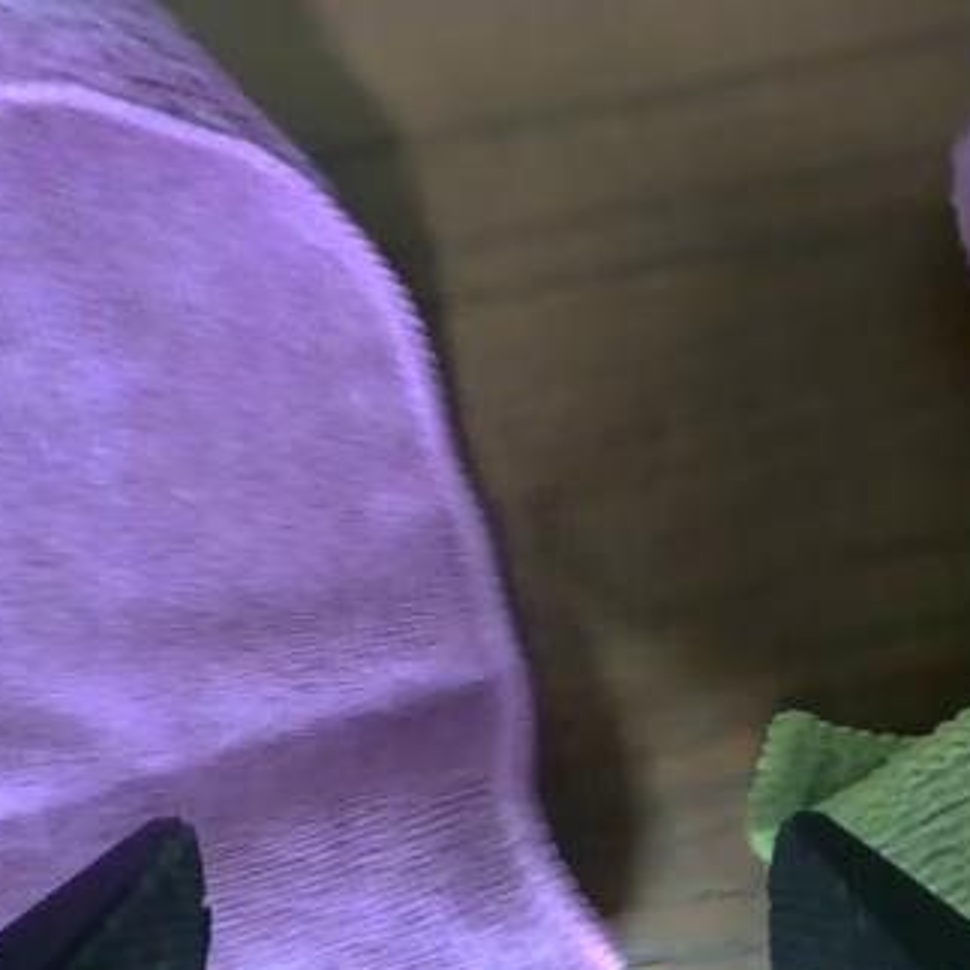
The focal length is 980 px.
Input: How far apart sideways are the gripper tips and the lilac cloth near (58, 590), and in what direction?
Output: left 7.3 centimeters
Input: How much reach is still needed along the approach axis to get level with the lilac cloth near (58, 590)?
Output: 7.9 centimeters
